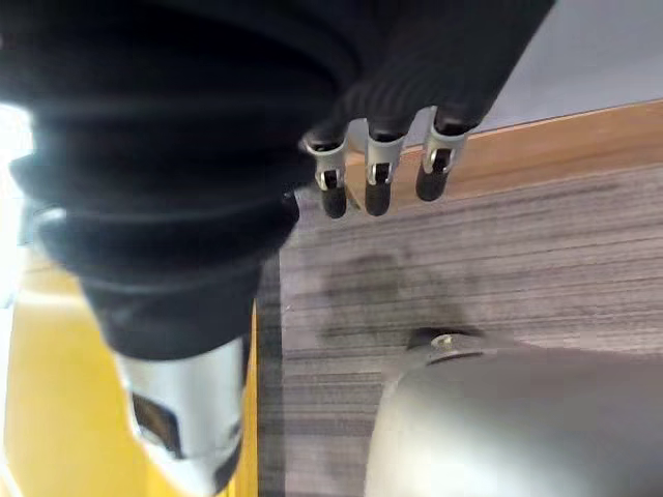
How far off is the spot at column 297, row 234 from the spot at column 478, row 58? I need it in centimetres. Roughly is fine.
59 centimetres

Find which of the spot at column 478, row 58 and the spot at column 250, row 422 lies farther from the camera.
the spot at column 250, row 422

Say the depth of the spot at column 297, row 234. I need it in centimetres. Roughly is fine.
67 centimetres

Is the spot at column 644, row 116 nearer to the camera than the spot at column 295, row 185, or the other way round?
the spot at column 295, row 185

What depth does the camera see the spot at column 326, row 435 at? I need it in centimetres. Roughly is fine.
59 centimetres

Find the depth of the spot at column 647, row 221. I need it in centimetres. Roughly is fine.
51 centimetres

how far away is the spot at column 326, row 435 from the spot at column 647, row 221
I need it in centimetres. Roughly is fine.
63 centimetres

